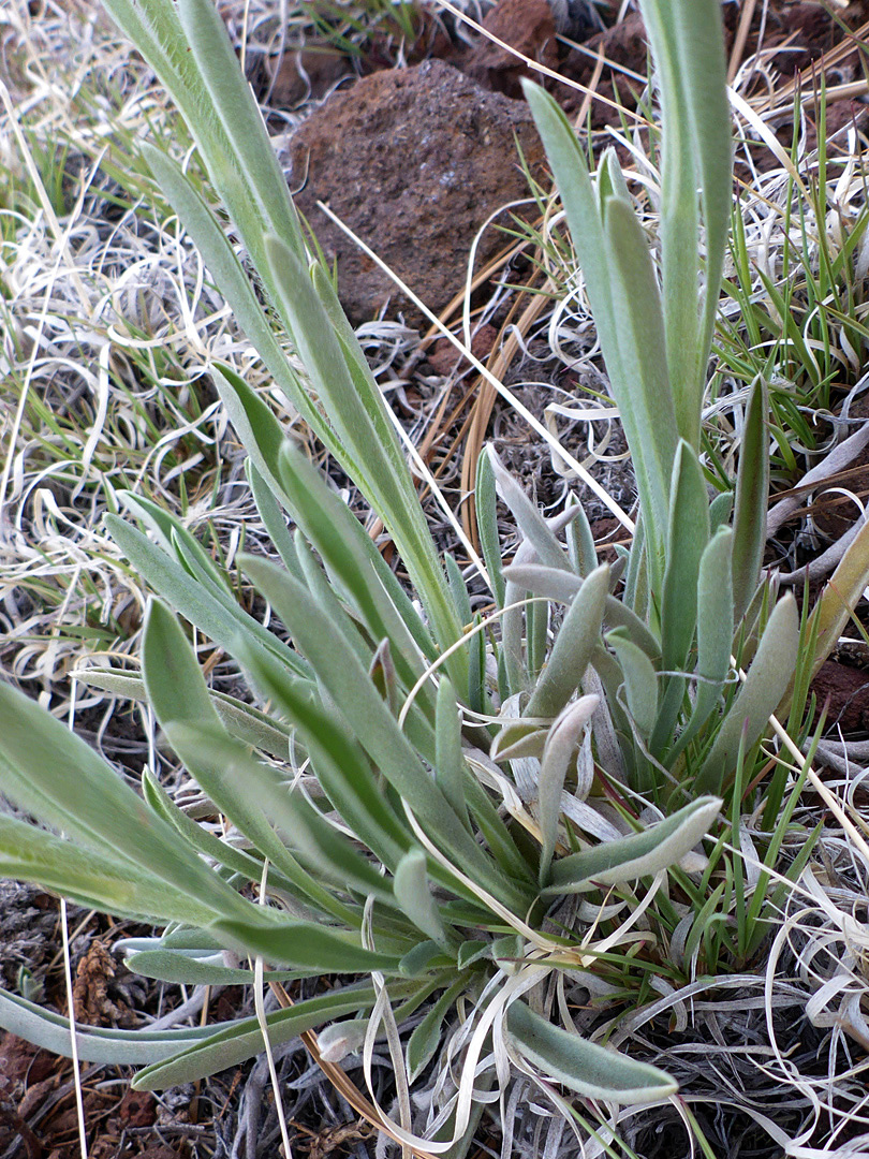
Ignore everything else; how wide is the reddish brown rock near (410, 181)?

9.8 centimetres

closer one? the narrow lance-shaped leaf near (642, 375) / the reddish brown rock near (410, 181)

The narrow lance-shaped leaf

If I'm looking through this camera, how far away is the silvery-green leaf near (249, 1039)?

26.7 centimetres

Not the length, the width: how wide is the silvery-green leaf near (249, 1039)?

0.8 centimetres

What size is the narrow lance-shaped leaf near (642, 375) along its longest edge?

7.9 centimetres

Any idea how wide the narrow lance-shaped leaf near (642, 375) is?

1.1 centimetres

